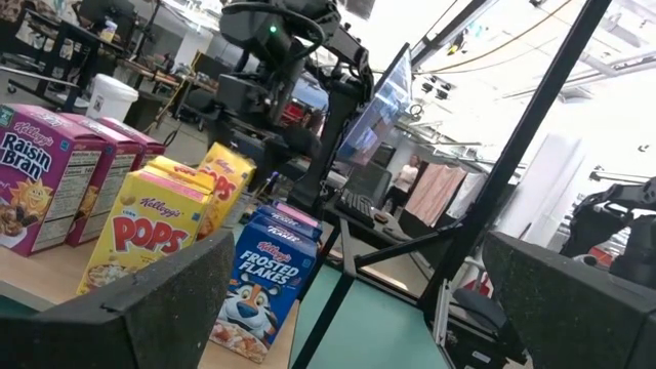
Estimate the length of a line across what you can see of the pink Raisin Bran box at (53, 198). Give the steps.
True size ≈ 12.3 cm
Edge pixels: (53, 114), (53, 246)
Apparent size = 246 − 114 = 132 px
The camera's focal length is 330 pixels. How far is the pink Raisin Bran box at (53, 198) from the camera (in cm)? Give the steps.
Distance from the camera = focal length × true size ÷ apparent size = 330 × 12.3 ÷ 132 = 30.8 cm
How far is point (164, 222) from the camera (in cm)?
27.9
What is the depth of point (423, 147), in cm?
409.7
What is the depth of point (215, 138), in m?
0.425
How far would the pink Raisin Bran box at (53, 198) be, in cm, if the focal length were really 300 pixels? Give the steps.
Distance from the camera = focal length × true size ÷ apparent size = 300 × 12.3 ÷ 132 = 28.0 cm
